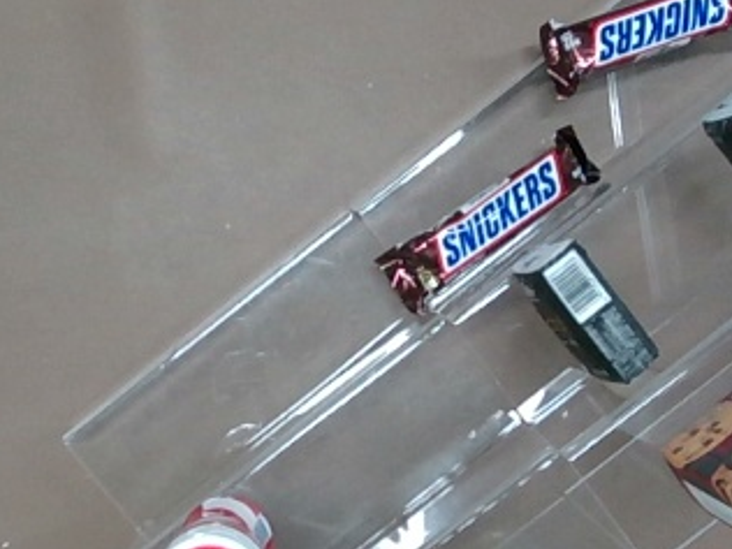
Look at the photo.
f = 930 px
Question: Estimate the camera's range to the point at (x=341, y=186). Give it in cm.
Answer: 58.1

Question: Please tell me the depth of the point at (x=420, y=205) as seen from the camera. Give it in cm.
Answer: 57.9

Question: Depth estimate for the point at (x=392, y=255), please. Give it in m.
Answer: 0.519

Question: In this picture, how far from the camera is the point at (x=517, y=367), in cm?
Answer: 58.8

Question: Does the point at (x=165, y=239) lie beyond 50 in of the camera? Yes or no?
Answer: No.

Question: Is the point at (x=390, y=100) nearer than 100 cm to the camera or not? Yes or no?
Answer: Yes.

